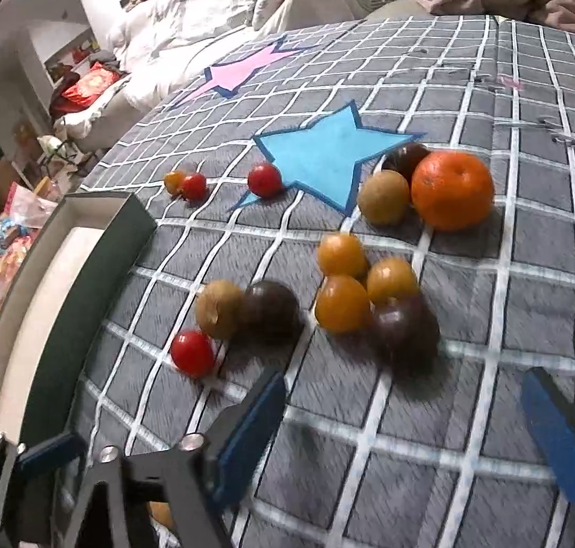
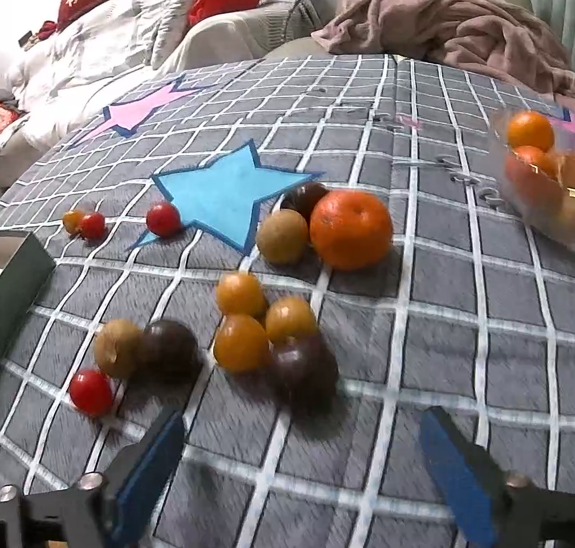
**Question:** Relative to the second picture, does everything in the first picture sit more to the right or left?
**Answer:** right

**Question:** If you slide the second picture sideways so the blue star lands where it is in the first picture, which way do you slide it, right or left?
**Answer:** right

